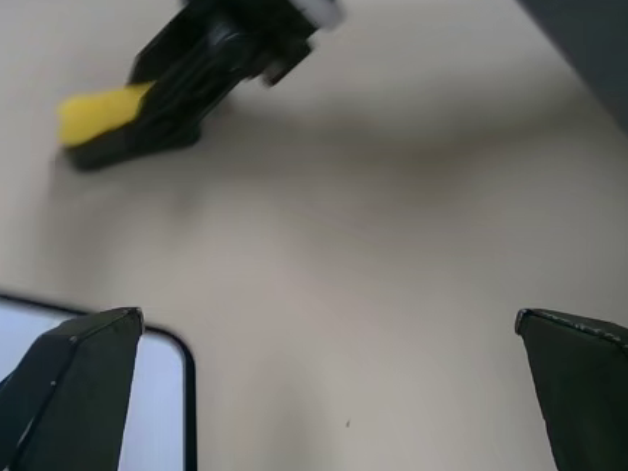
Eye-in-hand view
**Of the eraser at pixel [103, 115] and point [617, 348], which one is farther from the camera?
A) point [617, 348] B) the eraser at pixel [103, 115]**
B

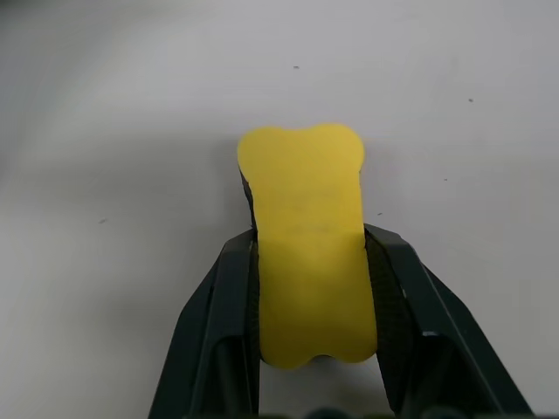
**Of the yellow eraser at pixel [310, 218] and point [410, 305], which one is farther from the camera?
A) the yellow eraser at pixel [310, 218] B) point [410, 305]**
A

